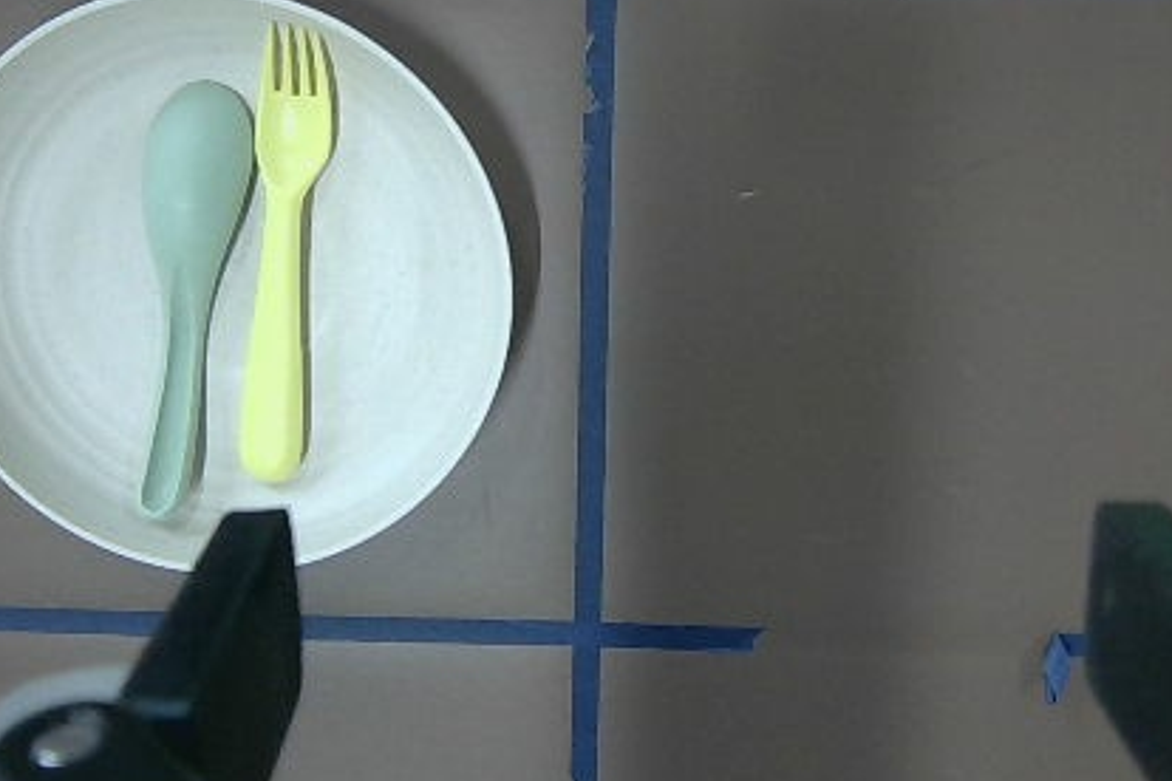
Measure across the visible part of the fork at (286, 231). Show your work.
Actual size ≈ 15.4 cm
Opposite edges: (263, 481), (305, 31)
Apparent size = sqrt((305 - 263)^2 + (481 - 31)^2) = 452 px
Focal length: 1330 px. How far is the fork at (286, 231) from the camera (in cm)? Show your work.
Depth = focal length * actual size / apparent size = 1330 * 15.4 / 452 = 45.3 cm
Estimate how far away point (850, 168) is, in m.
0.447
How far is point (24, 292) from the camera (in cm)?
45.3
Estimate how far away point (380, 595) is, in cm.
48.1
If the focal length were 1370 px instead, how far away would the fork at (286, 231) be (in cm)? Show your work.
Depth = focal length * actual size / apparent size = 1370 * 15.4 / 452 = 46.7 cm
